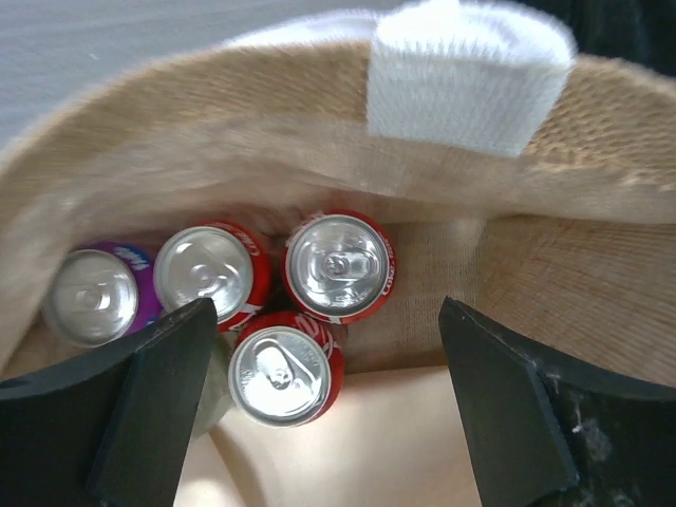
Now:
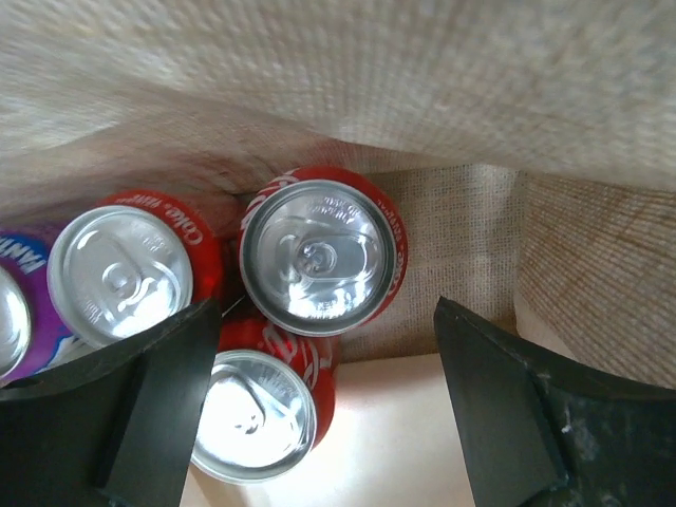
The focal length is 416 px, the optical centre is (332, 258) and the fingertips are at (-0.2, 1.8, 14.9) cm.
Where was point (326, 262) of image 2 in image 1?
[342, 268]
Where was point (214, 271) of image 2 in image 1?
[264, 276]
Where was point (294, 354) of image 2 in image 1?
[316, 333]
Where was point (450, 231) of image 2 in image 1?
[433, 272]
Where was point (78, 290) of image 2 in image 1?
[173, 282]
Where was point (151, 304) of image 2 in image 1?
[222, 294]
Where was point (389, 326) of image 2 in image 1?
[384, 346]
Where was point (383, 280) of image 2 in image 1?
[381, 281]
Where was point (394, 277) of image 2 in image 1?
[387, 282]
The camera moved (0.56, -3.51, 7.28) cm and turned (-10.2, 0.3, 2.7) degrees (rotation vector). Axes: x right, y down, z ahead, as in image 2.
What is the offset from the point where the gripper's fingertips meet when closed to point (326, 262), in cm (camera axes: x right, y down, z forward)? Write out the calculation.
Match in image 1: (342, 268)
Lens distortion: small
Corrected for the turn = (342, 268) rotated by (10.2, -0.3, -2.7) degrees = (339, 193)
Shift in y = 193 − 262 = -69 px
Pixels from centre = 193 − 258 = -65 px
Depth = (focal length × move down − pixels from centre × move ahead) ÷ shift = (416 × (-3.51) − (-65) × 7.28) ÷ (-69) = (-1460.16 − (-473.2)) ÷ (-69) = -986.96 ÷ (-69) = 14.3 cm
Right of the camera = (x − centre x) × depth ÷ focal length = (326 − 332) × 14.3 ÷ 416 = -0.2 cm
Down from the camera = (y − centre y) × depth ÷ focal length = (262 − 258) × 14.3 ÷ 416 = 0.1 cm
From the fingertips = (right, down, depth) − fingertips = (-0.2, 0.1, 14.3) − (-0.2, 1.8, 14.9) = (0.0, -1.7, -0.6) cm
Would closing now pinch that exact spot? maybe
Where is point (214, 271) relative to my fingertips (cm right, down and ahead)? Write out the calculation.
Match in image 1: (264, 276)
Lens distortion: small
Corrected for the turn = (264, 276) rotated by (10.2, -0.3, -2.7) degrees = (260, 205)
Shift in y = 205 − 271 = -66 px
Pixels from centre = 205 − 258 = -53 px
Depth = (focal length × move down − pixels from centre × move ahead) ÷ shift = (416 × (-3.51) − (-53) × 7.28) ÷ (-66) = (-1460.16 − (-385.84)) ÷ (-66) = -1074.32 ÷ (-66) = 16.3 cm
Right of the camera = (x − centre x) × depth ÷ focal length = (214 − 332) × 16.3 ÷ 416 = -4.6 cm
Down from the camera = (y − centre y) × depth ÷ focal length = (271 − 258) × 16.3 ÷ 416 = 0.5 cm
From the fingertips = (right, down, depth) − fingertips = (-4.6, 0.5, 16.3) − (-0.2, 1.8, 14.9) = (-4.4, -1.3, 1.4) cm
Would closing now pinch that exact spot? no
